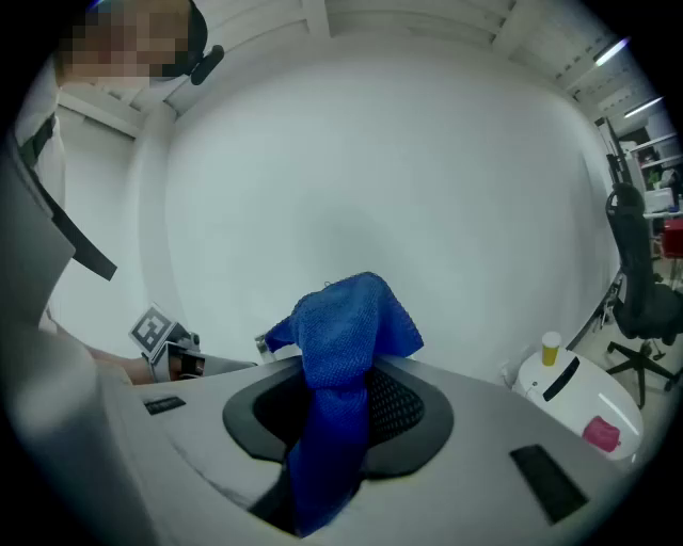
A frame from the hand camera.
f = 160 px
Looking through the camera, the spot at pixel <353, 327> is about 0.09 m away.
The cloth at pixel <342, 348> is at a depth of 0.08 m.
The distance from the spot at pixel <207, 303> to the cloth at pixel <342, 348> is 0.99 m.
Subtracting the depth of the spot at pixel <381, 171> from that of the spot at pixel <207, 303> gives 0.10 m.
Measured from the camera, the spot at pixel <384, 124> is 0.62 m away.
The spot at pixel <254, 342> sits 0.70 m from the camera.
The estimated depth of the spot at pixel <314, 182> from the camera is 0.65 m.
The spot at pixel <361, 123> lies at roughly 0.63 m from the camera.
